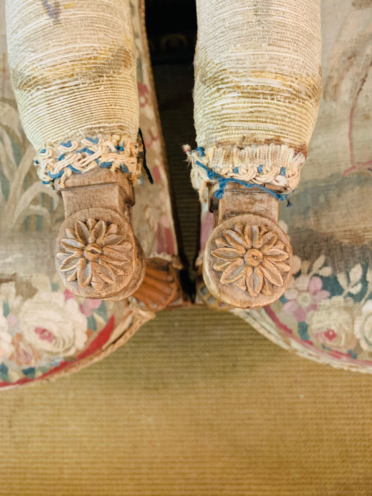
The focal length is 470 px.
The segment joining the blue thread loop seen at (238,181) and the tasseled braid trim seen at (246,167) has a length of 0.9 centimeters.
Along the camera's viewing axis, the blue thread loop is 26.3 centimeters out.
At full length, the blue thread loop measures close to 5.8 centimeters.
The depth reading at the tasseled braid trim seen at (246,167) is 25.9 centimeters.
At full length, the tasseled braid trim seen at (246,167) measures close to 6.1 centimeters.
